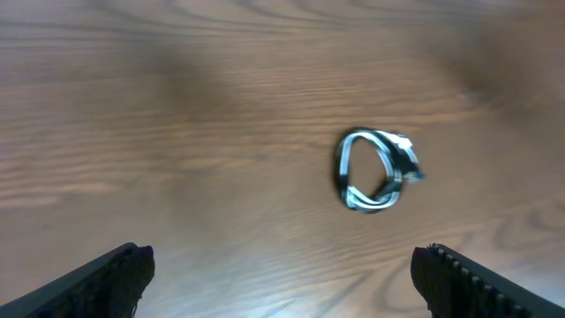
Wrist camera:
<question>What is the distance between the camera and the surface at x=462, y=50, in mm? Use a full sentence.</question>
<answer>The distance from the camera to the surface at x=462, y=50 is 541 mm.</answer>
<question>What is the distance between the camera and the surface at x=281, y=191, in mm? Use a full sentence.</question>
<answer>The distance from the camera to the surface at x=281, y=191 is 383 mm.</answer>
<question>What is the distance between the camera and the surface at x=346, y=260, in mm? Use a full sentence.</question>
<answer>The distance from the camera to the surface at x=346, y=260 is 385 mm.</answer>
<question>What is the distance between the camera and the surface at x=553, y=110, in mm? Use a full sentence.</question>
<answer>The distance from the camera to the surface at x=553, y=110 is 570 mm.</answer>
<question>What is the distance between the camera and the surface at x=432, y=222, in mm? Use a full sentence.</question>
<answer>The distance from the camera to the surface at x=432, y=222 is 434 mm.</answer>
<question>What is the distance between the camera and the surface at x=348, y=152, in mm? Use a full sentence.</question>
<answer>The distance from the camera to the surface at x=348, y=152 is 400 mm.</answer>
